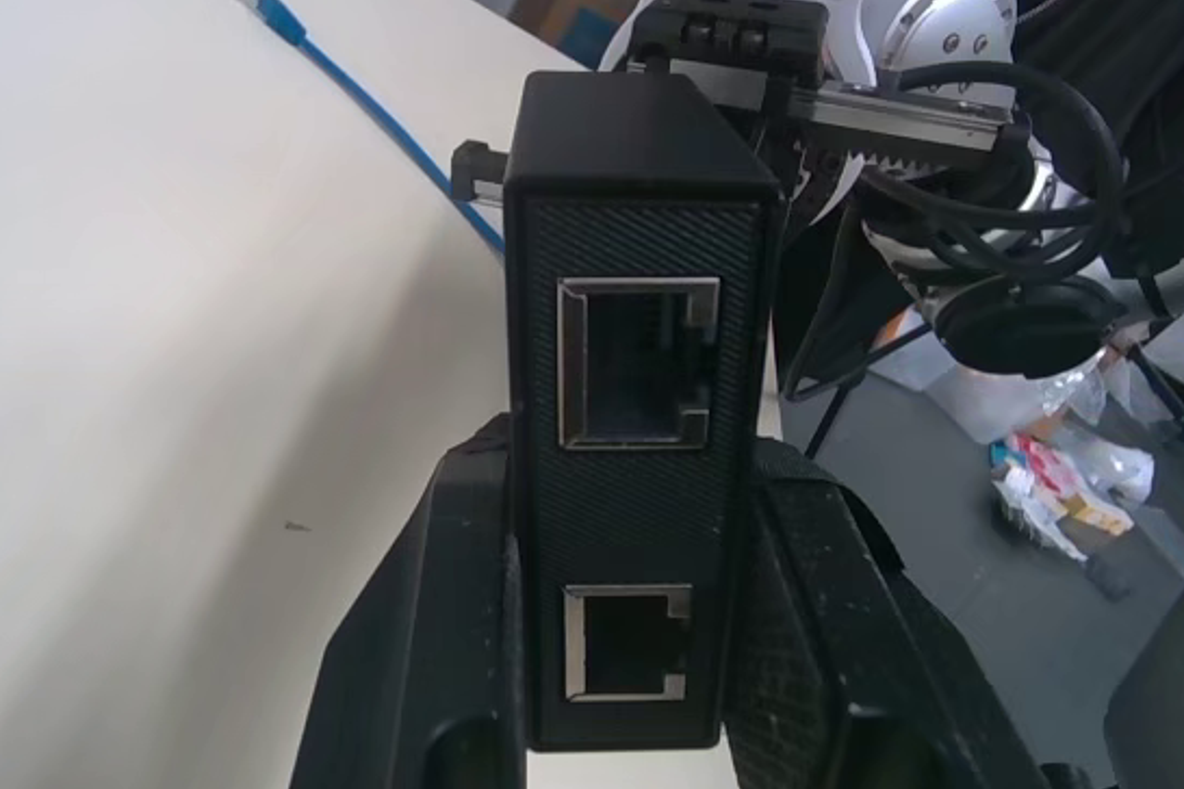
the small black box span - 73 mm
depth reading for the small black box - 72 mm
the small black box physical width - 21 mm
